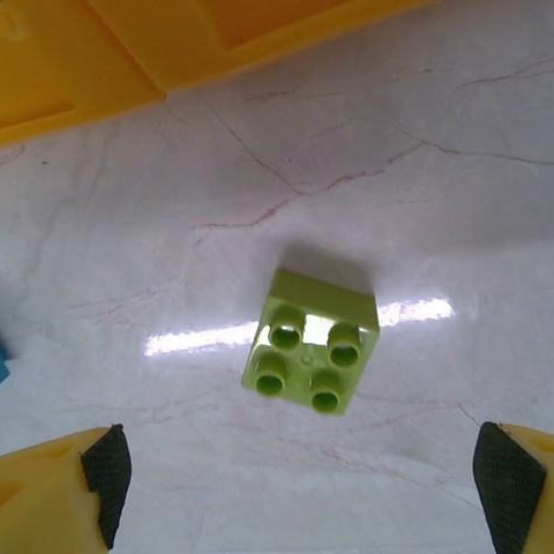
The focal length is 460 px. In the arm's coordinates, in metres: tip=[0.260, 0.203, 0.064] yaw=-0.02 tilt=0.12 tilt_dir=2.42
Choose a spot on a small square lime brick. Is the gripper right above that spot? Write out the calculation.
Small square lime brick: pixel (312, 337)
Going straight down, the gripper lands at: (311, 361)
Error right in the image ≈ 0.001 m
Error up in the image ≈ 0.007 m
Image right, in the arm's axes = (cos(yaw), sin(yaw)) = (cos(-0.02), sin(-0.02)) = (1.000, -0.020)
Image up, in the arm's axes = (-sin(yaw), cos(yaw)) = (0.020, 1.000)
Move = error right × image right + error up × image up = 0.001 × (1.000, -0.020) + 0.007 × (0.020, 1.000) = (0.001, 0.007) m
Target = tip + move = (0.260, 0.203) + (0.001, 0.007) = (0.261, 0.210) m
Length of the move = √(0.001² + 0.007²) = 0.007 m
Lined up (within 0.02 m)? 0.007 < 0.02, so yes
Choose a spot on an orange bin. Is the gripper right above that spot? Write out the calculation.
Orange bin: pixel (45, 104)
Going straight down, the gripper lands at: (311, 361)
Error right in the image ≈ -0.048 m
Error up in the image ≈ 0.066 m
Image right, in the arm's axes = (cos(yaw), sin(yaw)) = (cos(-0.02), sin(-0.02)) = (1.000, -0.020)
Image up, in the arm's axes = (-sin(yaw), cos(yaw)) = (0.020, 1.000)
Move = error right × image right + error up × image up = -0.048 × (1.000, -0.020) + 0.066 × (0.020, 1.000) = (-0.047, 0.067) m
Target = tip + move = (0.260, 0.203) + (-0.047, 0.067) = (0.213, 0.270) m
Length of the move = √((-0.047)² + 0.067²) = 0.082 m
Lined up (within 0.02 m)? 0.082 ≥ 0.02, so no
